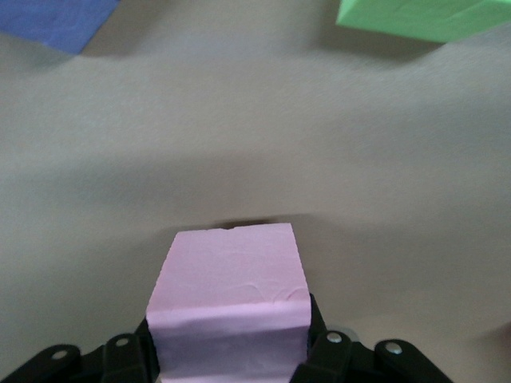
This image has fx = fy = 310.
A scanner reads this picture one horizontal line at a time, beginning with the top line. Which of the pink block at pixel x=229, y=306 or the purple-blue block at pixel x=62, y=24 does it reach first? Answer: The purple-blue block.
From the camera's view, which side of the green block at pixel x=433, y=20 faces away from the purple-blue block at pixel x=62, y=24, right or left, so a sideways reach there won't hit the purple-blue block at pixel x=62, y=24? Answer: Right.
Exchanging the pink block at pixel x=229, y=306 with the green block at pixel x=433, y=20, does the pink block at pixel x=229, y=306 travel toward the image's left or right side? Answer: Right.
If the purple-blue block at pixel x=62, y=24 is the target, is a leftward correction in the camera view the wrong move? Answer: No.
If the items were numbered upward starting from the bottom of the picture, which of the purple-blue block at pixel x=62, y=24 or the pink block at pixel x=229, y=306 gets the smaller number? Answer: The pink block.
